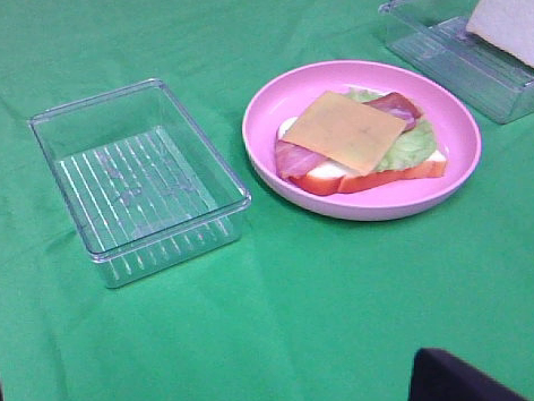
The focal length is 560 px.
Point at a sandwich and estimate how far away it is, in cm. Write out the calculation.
Position in the image: (358, 139)
Endpoints: (275, 149), (434, 133)
Span in pixels = sqrt((434 - 275)^2 + (149 - 133)^2) = 160 px
Real span: about 14.5 cm
Distance = focal length * real span / span in pixels = 560 * 14.5 / 160 = 50.8 cm
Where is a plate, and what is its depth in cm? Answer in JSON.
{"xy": [285, 96], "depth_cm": 56.9}
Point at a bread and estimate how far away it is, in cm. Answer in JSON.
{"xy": [526, 26], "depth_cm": 59.4}
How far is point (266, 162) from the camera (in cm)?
51.4
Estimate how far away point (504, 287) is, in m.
0.429
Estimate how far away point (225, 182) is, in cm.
45.9
